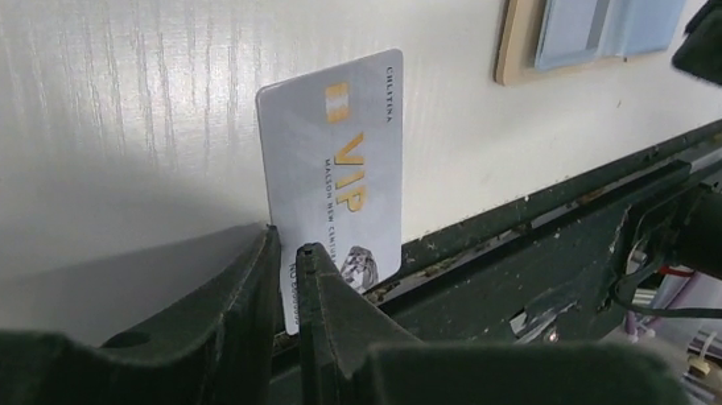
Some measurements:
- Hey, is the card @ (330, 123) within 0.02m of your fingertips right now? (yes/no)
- No.
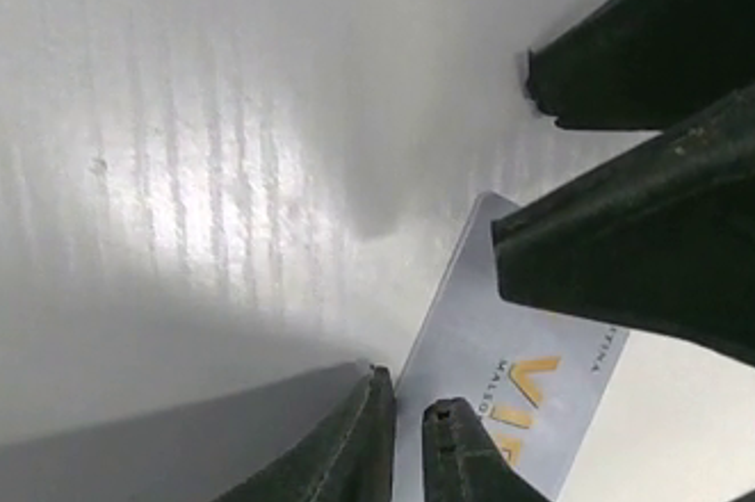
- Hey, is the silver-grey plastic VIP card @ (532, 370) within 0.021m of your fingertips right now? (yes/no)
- No.
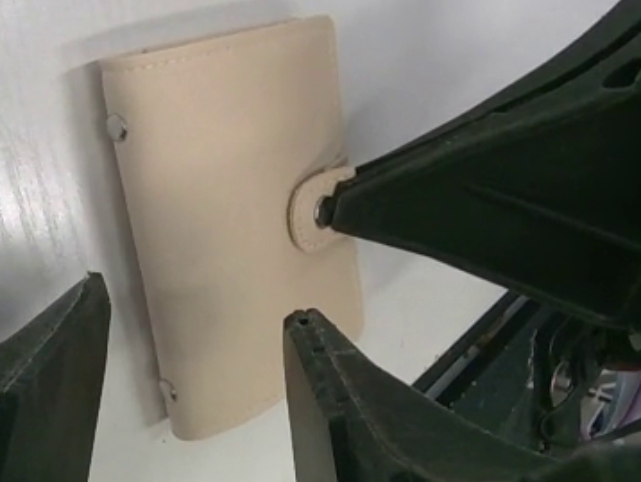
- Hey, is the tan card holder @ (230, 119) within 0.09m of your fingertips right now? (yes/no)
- Yes.
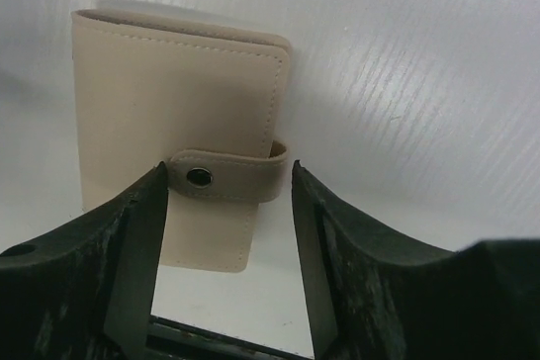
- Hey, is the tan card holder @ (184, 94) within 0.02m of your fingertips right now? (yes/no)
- No.
